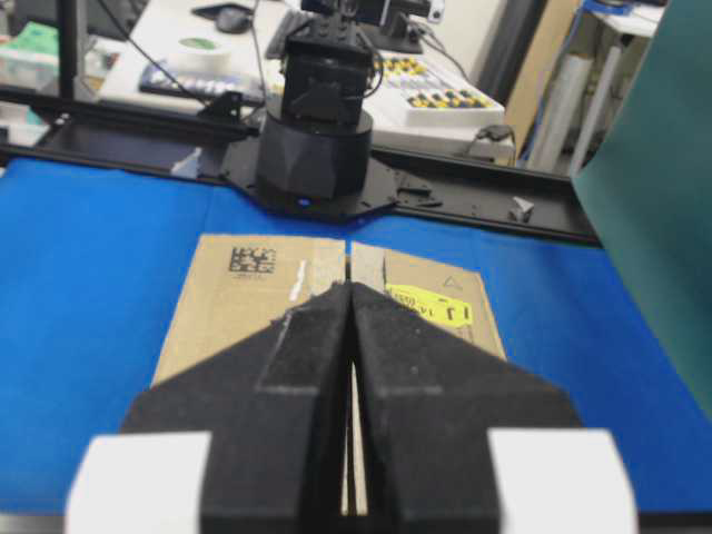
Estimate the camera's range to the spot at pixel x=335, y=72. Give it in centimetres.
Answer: around 72.6 cm
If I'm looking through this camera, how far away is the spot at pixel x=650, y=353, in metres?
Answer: around 0.696 m
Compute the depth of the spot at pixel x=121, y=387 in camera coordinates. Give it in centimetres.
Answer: around 52.7 cm
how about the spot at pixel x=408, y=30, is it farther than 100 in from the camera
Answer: no
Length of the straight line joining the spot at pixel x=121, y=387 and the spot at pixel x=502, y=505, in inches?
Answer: around 19.2 in
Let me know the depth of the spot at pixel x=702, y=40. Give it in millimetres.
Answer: around 715 mm
